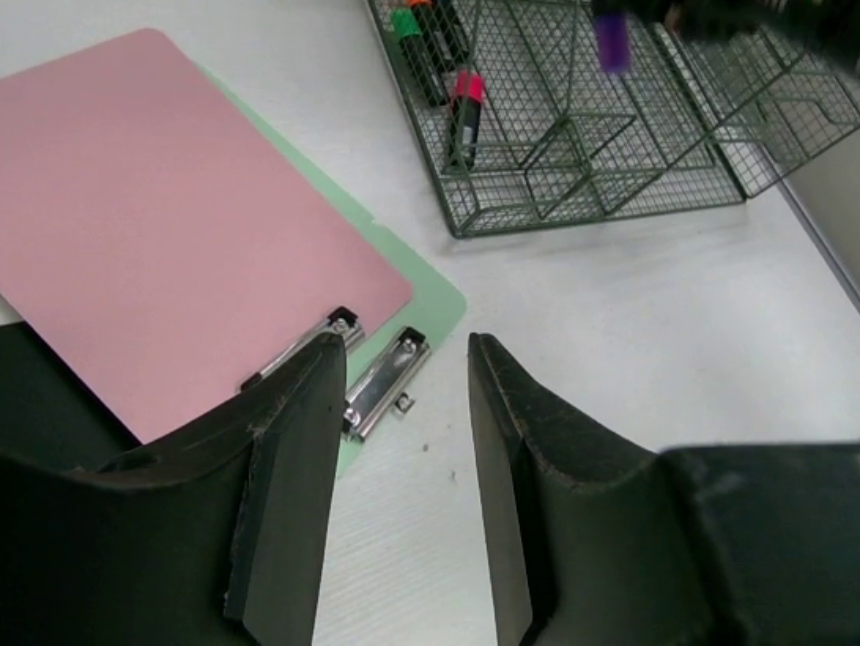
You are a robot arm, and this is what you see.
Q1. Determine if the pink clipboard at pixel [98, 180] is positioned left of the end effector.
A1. yes

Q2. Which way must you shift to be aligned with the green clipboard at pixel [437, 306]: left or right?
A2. right

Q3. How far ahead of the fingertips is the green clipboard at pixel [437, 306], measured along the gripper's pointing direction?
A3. about 8.1 in

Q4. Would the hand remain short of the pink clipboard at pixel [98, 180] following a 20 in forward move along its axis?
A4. no

